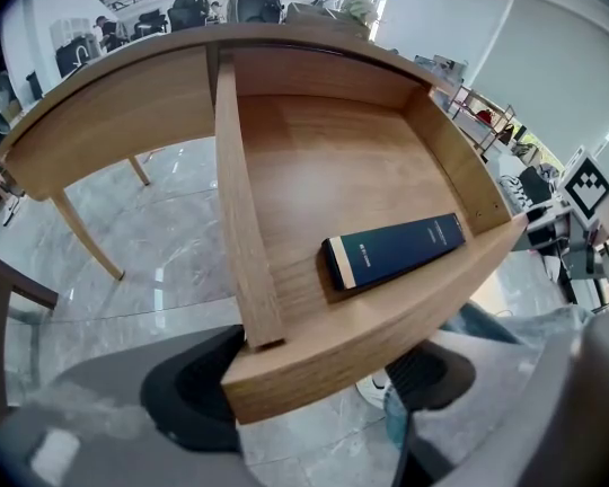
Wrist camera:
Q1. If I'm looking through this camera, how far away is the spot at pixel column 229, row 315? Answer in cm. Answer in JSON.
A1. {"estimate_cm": 37.0}

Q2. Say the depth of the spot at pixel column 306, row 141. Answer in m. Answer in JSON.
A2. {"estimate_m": 0.180}

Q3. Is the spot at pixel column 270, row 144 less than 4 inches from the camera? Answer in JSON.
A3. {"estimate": false}

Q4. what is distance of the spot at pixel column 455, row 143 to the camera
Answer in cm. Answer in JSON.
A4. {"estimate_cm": 19.6}

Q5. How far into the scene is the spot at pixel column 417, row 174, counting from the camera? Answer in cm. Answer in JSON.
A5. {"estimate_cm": 20.5}

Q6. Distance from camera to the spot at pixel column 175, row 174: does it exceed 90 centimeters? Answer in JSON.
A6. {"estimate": false}

